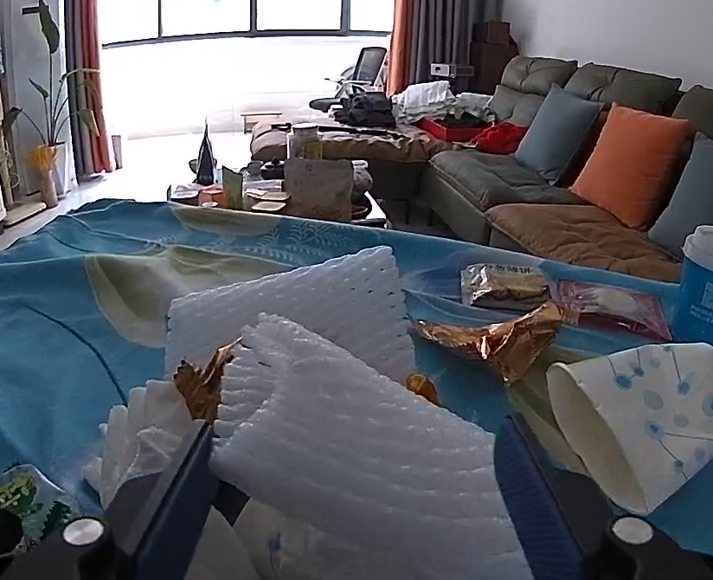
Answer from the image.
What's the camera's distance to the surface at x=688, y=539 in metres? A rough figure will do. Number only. 0.17
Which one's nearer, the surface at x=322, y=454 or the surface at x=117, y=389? surface at x=322, y=454
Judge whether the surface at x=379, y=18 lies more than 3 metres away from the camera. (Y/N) Y
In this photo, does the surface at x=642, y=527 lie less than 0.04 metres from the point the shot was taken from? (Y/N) N
